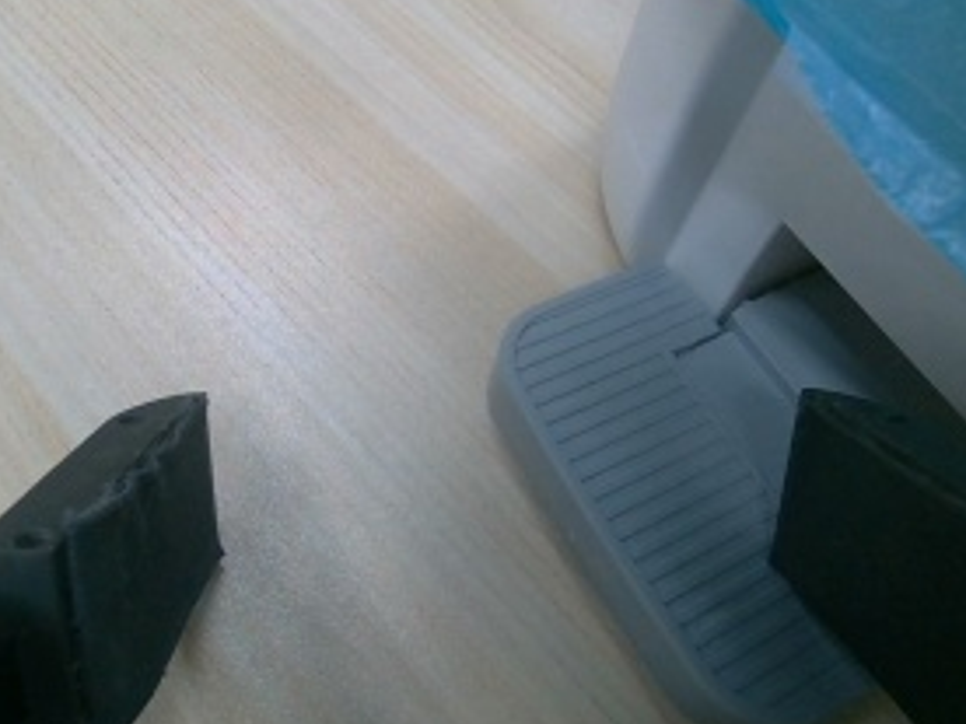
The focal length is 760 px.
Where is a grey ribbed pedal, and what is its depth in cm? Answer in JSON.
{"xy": [642, 400], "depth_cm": 11.7}
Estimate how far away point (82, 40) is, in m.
0.156
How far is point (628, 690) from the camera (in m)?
0.104
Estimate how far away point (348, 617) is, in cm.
10.5
